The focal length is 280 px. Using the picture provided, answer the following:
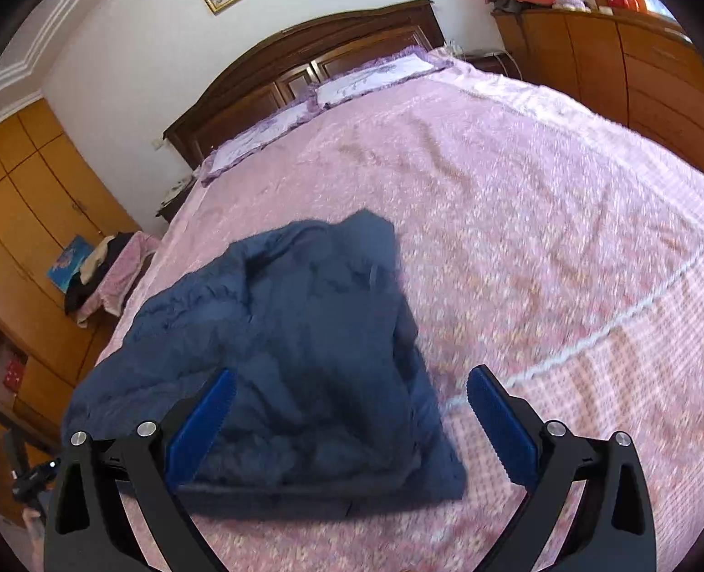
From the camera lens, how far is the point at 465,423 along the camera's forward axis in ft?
0.584

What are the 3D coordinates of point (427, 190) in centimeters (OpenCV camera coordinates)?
(11.4, -14.4, 39.7)

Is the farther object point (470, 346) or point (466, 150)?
point (466, 150)

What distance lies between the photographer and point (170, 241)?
1012 millimetres

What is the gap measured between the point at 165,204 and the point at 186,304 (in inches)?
74.88

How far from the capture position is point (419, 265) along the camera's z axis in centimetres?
30.3

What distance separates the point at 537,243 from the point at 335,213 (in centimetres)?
32.3

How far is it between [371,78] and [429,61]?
1.178 feet

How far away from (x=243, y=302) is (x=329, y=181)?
380 mm

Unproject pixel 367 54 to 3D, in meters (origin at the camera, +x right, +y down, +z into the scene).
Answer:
(0.097, -1.461, 1.337)

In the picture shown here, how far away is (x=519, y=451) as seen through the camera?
0.202 feet

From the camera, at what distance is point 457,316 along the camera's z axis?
0.792 feet

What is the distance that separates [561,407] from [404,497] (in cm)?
13.0

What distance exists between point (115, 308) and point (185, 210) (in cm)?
75.9

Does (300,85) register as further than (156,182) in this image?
No

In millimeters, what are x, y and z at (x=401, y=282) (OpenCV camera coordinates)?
(53, -4, 298)

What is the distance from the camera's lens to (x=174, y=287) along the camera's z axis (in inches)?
12.53

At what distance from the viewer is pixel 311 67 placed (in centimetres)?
139.1

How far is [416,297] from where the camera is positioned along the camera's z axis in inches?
10.87

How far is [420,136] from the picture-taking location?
0.551 meters

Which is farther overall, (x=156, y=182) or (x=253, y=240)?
(x=156, y=182)

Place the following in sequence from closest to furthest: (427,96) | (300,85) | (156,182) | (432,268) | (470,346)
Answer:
(470,346)
(432,268)
(427,96)
(300,85)
(156,182)

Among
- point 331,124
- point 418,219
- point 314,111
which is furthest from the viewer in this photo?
point 314,111
